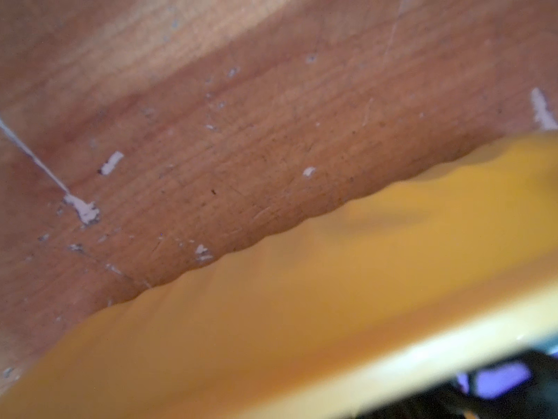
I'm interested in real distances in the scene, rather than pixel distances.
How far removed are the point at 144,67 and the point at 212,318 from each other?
0.237 feet

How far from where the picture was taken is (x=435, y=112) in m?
0.083

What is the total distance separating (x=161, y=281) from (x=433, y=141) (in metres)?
0.115

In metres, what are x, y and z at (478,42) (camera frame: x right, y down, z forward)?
(0.066, -0.052, 0.078)

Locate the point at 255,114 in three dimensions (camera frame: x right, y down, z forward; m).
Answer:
(-0.008, -0.030, 0.078)

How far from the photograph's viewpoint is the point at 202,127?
0.254ft

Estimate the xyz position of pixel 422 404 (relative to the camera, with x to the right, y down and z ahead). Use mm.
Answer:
(45, 57, 76)

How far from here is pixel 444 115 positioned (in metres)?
0.084

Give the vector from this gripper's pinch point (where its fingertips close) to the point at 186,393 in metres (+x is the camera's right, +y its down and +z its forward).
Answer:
(-0.017, -0.013, -0.048)

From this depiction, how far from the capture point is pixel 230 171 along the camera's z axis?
8.3 cm

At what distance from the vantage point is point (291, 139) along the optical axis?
0.266 feet

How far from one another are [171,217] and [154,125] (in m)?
0.030

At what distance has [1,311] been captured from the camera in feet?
0.295

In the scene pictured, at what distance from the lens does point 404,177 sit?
0.294 ft

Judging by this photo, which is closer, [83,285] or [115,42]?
[115,42]

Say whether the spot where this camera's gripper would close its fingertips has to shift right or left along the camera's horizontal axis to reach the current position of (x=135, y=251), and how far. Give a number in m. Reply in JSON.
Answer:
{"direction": "left", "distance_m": 0.053}

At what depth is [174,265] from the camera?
91mm

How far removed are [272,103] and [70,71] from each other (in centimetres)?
6.2

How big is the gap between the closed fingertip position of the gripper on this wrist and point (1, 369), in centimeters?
11.7

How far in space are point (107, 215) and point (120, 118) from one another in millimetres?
32

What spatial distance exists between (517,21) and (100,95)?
136mm

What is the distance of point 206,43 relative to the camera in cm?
7.0
